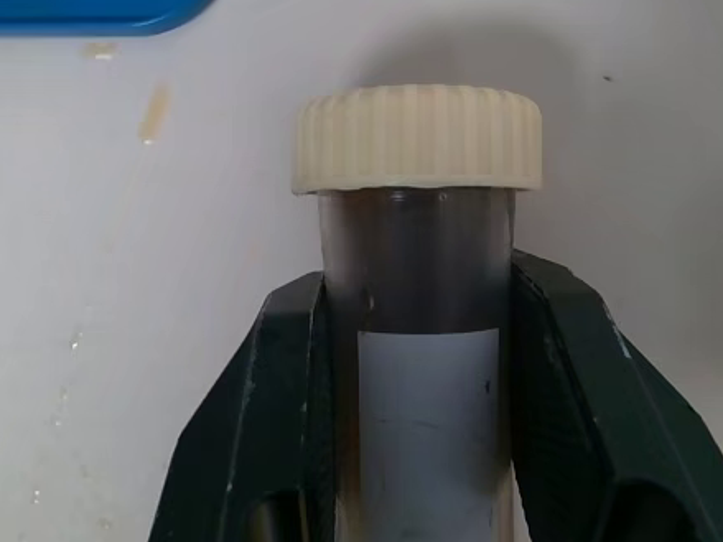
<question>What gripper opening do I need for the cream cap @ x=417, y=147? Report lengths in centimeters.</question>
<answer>1.2 centimeters wide.</answer>
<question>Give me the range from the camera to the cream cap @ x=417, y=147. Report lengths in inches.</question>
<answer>I'd say 3.0 inches.</answer>
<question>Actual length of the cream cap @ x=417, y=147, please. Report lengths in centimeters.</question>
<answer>3.2 centimeters.</answer>
